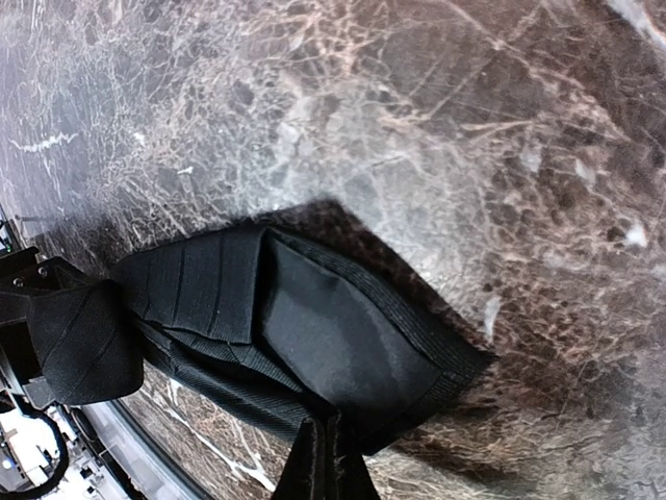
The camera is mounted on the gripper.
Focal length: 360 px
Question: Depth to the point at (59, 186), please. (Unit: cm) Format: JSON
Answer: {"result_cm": 18.4}

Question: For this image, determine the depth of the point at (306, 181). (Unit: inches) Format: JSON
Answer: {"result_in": 3.0}

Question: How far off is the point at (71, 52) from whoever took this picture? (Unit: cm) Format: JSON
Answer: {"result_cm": 12.8}

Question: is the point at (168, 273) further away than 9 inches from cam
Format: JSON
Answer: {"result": false}

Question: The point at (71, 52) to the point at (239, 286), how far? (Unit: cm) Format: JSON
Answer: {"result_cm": 15.3}

